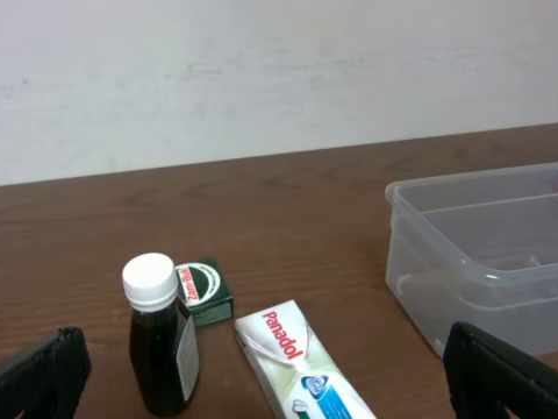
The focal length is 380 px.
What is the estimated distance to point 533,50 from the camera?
68.2 centimetres

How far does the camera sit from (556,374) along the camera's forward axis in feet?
0.229

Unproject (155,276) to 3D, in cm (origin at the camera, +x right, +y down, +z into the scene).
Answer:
(-6.8, 3.7, 20.3)

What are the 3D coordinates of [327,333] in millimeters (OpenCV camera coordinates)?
(39, 102, 312)

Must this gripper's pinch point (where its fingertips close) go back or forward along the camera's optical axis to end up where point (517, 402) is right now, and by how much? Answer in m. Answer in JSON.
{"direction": "back", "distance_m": 0.023}

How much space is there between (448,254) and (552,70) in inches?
25.96

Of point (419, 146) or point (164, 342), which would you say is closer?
point (164, 342)

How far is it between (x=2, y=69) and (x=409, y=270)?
550mm

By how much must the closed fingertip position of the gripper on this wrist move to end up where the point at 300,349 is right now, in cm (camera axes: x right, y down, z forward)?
(2.1, 6.2, 16.4)

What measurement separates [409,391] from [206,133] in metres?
0.455

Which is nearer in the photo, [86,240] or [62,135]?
[86,240]

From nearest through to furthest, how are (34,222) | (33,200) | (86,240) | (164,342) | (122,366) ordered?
(164,342), (122,366), (86,240), (34,222), (33,200)

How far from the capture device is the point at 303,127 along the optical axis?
0.632 m

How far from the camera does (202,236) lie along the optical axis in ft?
1.414

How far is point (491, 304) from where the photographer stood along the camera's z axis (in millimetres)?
239

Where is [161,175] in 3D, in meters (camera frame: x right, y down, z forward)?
(-0.183, -0.053, 0.575)

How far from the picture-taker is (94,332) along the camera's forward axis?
0.308 m

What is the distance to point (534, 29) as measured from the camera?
2.172 feet

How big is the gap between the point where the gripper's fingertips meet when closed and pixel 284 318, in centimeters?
19.8

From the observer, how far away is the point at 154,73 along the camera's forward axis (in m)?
0.528

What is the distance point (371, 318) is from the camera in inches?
12.93

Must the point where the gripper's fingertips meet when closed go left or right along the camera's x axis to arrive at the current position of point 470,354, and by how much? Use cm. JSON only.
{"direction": "right", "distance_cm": 4.9}

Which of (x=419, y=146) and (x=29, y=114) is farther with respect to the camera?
(x=419, y=146)

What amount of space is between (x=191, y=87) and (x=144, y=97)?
0.069m

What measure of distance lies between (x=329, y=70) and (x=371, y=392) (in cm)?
47.8

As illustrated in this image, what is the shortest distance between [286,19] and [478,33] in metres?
0.331

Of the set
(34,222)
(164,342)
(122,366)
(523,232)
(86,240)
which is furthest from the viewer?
(34,222)
